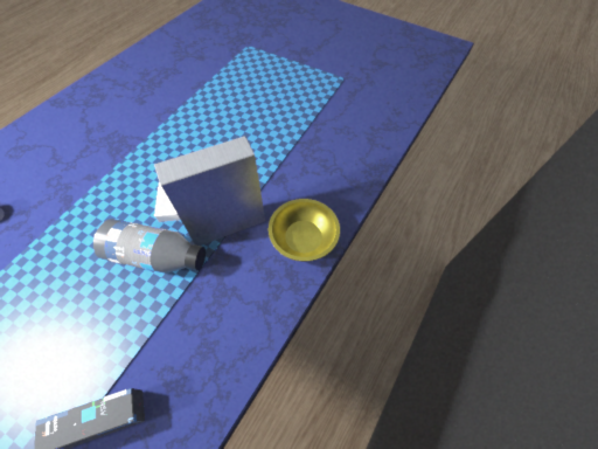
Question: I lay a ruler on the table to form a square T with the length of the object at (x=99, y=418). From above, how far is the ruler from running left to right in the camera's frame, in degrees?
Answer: around 71°

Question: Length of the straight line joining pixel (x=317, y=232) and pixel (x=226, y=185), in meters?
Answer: around 0.15 meters

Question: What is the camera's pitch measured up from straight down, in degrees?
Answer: around 31°

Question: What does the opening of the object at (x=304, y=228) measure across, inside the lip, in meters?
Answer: around 0.08 meters

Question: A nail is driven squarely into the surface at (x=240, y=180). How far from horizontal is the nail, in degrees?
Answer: around 0°

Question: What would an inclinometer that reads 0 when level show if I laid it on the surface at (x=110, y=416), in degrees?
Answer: around 0°

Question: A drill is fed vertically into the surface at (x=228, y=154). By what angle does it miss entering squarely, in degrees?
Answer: around 1°

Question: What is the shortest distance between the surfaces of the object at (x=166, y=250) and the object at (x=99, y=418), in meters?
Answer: around 0.12 meters

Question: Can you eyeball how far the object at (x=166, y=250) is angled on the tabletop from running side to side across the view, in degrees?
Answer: around 13°

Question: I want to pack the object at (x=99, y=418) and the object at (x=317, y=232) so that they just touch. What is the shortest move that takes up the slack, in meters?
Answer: around 0.21 meters

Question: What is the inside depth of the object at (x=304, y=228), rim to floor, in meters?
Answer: around 0.02 meters

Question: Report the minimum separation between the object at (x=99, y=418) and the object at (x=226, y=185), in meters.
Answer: around 0.17 meters

